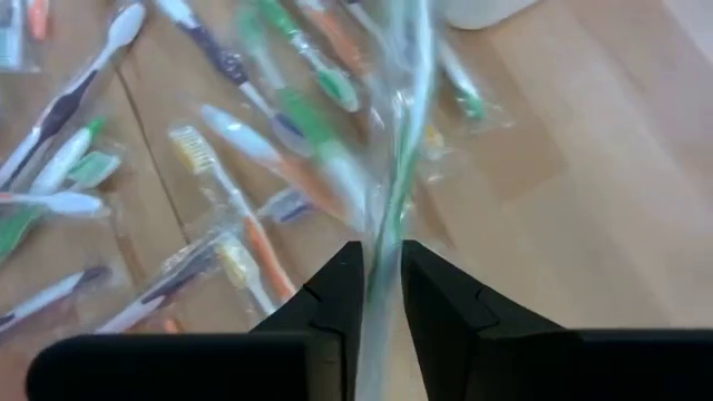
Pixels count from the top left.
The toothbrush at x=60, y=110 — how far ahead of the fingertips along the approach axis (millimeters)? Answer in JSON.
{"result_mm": 149}

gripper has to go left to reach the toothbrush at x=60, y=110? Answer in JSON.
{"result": true}

